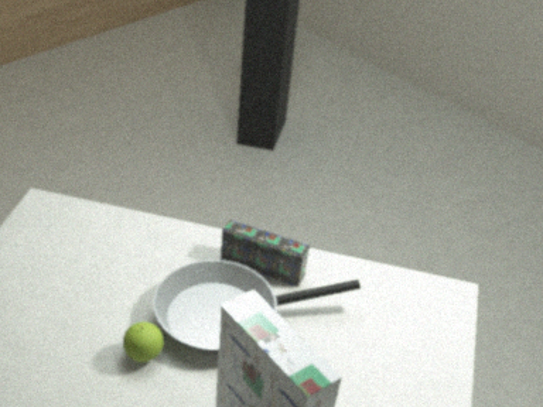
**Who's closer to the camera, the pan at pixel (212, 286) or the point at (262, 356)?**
the point at (262, 356)

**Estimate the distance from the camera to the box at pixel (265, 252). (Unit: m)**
1.52 m

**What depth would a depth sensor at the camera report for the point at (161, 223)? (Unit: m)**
1.66 m

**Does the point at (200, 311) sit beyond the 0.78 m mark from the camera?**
yep

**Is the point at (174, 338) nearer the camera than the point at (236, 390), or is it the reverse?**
the point at (236, 390)

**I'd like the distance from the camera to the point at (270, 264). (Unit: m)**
1.54 m

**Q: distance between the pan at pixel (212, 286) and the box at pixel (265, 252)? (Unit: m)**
0.13 m

